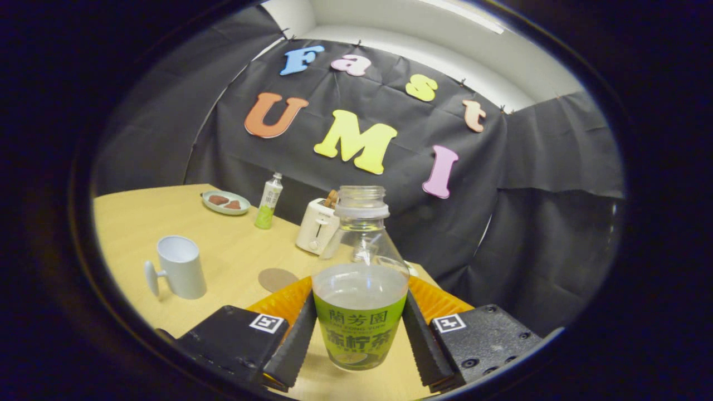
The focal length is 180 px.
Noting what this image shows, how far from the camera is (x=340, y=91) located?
76.6 cm

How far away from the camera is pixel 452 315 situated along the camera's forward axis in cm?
6.2

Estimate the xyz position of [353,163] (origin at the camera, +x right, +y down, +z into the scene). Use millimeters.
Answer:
(-35, -214, 804)

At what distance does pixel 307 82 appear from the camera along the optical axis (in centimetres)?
72.9

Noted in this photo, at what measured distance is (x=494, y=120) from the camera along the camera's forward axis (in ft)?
2.844

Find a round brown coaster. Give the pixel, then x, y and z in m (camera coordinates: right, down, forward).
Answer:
(277, 279), at (-0.190, 0.195, 0.337)

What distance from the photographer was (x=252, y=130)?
0.710 meters

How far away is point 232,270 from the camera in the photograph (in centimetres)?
28.4

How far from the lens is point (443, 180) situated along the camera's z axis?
862 millimetres

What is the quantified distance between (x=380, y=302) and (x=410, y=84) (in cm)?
117.8

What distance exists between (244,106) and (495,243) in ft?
5.376

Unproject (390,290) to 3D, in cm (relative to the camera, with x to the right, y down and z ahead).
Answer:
(1.6, 5.5, 8.8)

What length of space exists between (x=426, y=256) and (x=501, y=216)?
0.518 metres

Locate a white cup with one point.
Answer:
(179,267)

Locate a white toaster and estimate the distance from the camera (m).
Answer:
[317, 225], 0.519 m

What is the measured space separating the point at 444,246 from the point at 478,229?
0.830ft

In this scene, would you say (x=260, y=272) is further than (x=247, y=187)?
No

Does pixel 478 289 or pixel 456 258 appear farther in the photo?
pixel 456 258

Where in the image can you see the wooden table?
(150, 216)

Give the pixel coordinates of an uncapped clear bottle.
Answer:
[360, 290]

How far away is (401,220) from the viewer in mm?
853

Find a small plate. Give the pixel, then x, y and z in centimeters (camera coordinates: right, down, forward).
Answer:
(226,202), at (-55.7, -0.8, 58.4)
